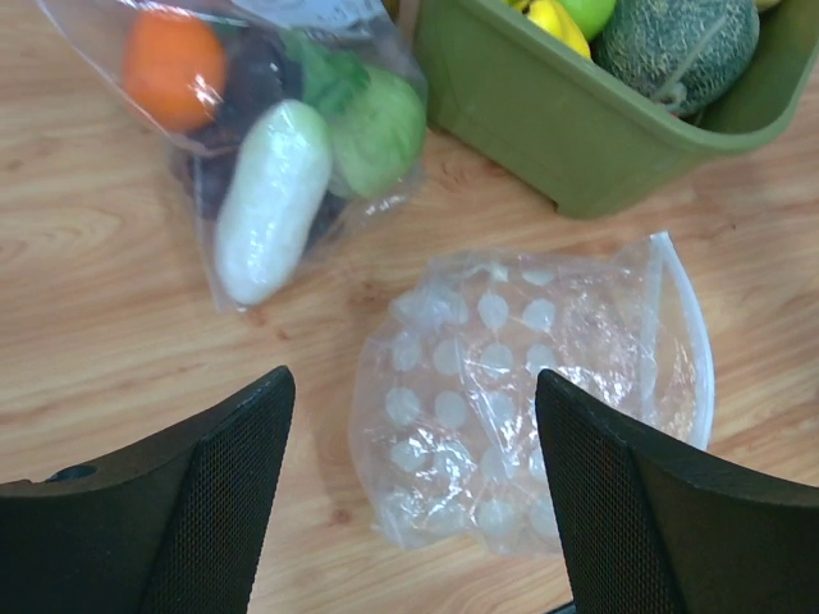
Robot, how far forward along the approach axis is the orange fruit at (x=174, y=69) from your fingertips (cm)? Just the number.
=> 22.1
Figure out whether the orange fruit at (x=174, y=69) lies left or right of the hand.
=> left
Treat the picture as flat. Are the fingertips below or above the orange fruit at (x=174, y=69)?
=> below
